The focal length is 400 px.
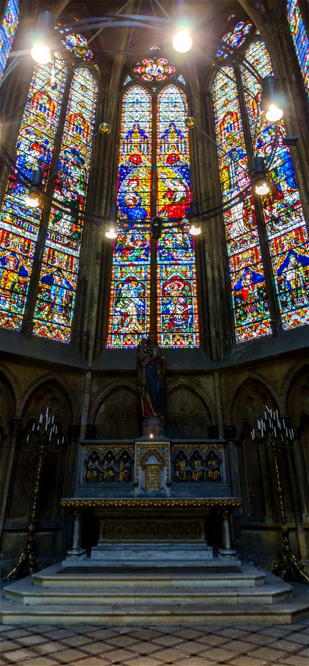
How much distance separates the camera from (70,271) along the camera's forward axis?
33.6 ft

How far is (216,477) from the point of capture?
7102 millimetres

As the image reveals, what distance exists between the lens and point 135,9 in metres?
13.2

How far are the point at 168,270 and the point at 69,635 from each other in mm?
8202

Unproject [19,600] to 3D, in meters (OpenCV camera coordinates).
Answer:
(-1.60, 3.17, 4.79)

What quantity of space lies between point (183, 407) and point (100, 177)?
6.88 m

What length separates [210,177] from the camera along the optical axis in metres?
11.4

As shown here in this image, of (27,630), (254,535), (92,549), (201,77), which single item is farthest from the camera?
(201,77)

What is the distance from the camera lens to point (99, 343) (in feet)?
32.2

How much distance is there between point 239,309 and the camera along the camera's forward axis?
32.5ft

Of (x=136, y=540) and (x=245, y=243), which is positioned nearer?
(x=136, y=540)

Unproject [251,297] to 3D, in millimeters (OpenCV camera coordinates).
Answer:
(2336, -843, 9711)

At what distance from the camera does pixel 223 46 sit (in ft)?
17.6

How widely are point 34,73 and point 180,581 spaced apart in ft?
41.4

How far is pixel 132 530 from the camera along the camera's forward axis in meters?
6.62

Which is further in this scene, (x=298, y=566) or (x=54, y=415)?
(x=54, y=415)

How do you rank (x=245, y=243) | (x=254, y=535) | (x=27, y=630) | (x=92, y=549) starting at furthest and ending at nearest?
(x=245, y=243), (x=254, y=535), (x=92, y=549), (x=27, y=630)

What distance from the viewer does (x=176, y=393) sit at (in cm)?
955

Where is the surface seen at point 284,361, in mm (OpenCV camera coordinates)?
(2686, 596, 8359)

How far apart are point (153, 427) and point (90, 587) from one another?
3025 millimetres

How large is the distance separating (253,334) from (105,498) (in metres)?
5.08

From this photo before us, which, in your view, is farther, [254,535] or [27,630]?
[254,535]

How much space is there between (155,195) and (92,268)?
305 cm
